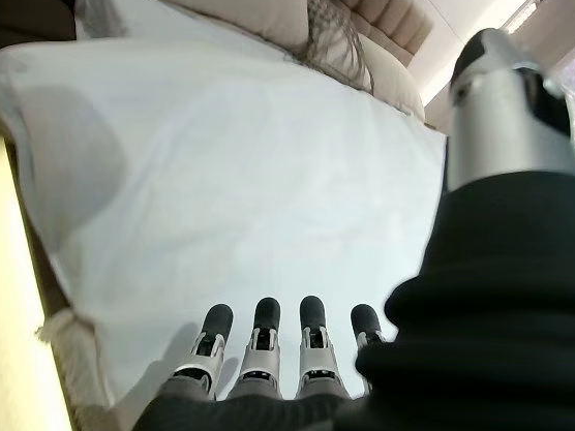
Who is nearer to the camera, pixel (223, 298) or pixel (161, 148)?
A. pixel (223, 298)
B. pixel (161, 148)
A. pixel (223, 298)
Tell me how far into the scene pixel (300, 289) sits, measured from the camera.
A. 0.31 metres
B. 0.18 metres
A. 0.31 metres
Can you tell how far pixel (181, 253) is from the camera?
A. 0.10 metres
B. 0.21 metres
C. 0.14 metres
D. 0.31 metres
D. 0.31 metres
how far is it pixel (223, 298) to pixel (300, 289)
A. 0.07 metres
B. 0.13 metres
A. 0.07 metres
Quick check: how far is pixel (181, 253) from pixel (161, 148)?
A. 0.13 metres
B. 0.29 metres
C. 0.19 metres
A. 0.13 metres
